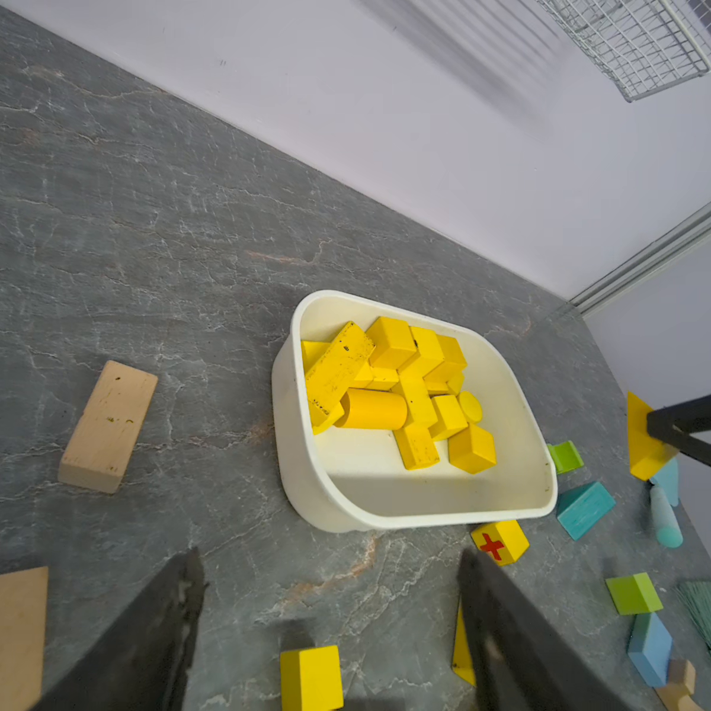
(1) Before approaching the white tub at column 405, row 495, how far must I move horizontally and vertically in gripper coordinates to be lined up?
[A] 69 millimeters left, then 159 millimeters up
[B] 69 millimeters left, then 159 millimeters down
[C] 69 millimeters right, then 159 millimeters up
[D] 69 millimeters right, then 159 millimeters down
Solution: [D] 69 millimeters right, then 159 millimeters down
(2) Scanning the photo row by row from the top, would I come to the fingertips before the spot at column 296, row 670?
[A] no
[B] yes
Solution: [B] yes
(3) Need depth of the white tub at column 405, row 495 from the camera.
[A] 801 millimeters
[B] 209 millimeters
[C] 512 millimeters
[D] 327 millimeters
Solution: [D] 327 millimeters
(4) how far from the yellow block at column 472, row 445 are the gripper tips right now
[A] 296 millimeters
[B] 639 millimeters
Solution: [A] 296 millimeters
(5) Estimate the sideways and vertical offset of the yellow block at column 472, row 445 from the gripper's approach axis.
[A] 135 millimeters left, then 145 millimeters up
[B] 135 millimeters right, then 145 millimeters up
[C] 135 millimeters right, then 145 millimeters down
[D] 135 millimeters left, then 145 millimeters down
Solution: [C] 135 millimeters right, then 145 millimeters down
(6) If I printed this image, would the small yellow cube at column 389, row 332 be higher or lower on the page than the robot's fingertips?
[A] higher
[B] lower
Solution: [A] higher
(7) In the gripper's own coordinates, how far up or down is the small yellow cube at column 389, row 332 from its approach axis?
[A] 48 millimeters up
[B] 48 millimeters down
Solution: [B] 48 millimeters down
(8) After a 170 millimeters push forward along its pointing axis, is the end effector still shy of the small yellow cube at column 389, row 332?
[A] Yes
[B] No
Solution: [A] Yes
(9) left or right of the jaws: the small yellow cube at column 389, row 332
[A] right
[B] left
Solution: [A] right
